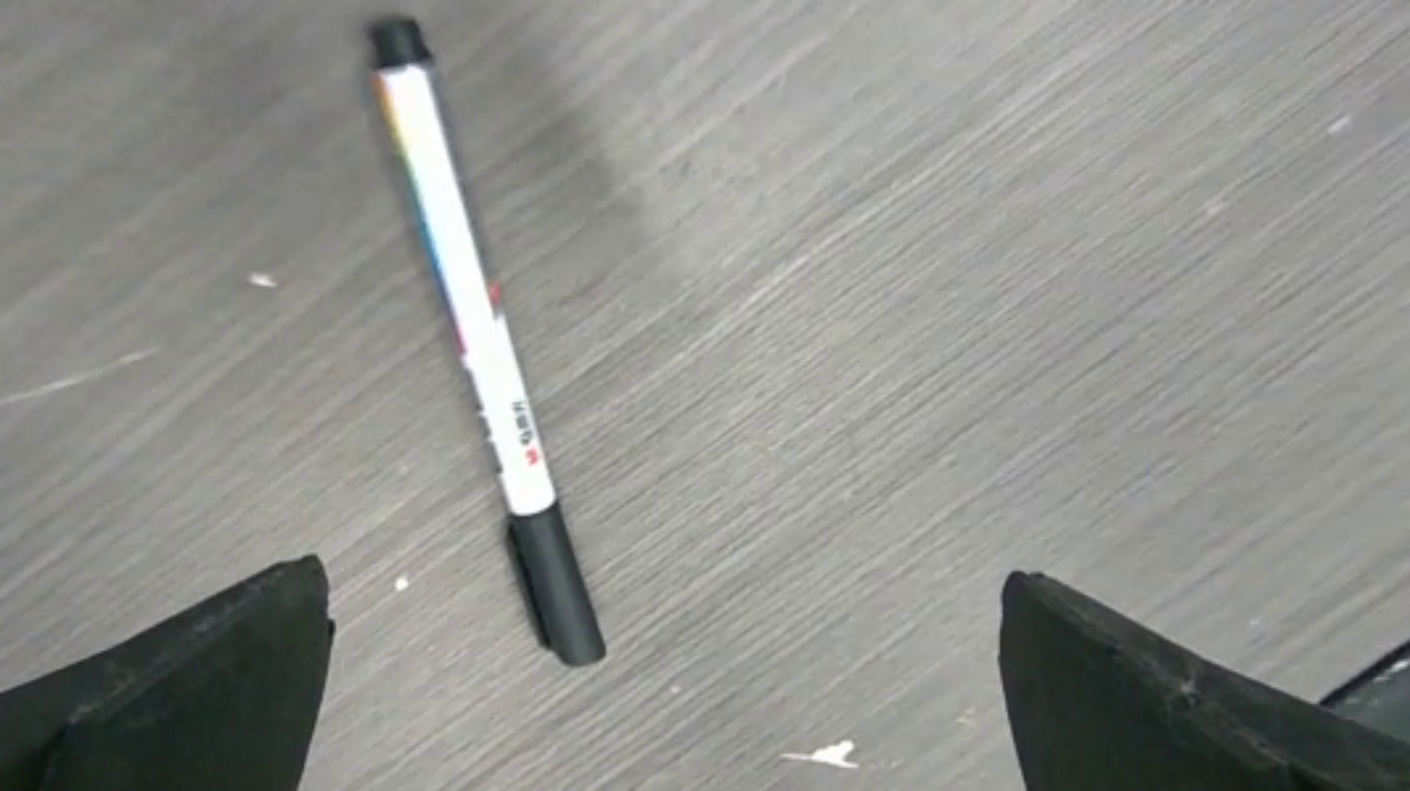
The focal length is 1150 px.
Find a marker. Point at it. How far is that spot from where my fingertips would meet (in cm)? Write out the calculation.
Where the fingertips would meet: pixel (660, 589), depth ≈ 14.9 cm
Marker: pixel (543, 551), depth ≈ 25.0 cm
Forward = object depth - fingertip depth = 25.0 - 14.9 = 10.1 cm
Right of the fingertips ≈ -2.7 cm
Down from the fingertips ≈ 0.4 cm
Straight-line distance = √(forward² + right² + down²) = √(10.1² + (-2.7)² + 0.4²) = 10.5 cm
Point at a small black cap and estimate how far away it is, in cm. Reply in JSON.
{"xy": [395, 35], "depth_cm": 20.3}
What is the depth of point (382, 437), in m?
0.24
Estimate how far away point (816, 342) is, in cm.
25.4
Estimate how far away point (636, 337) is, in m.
0.24
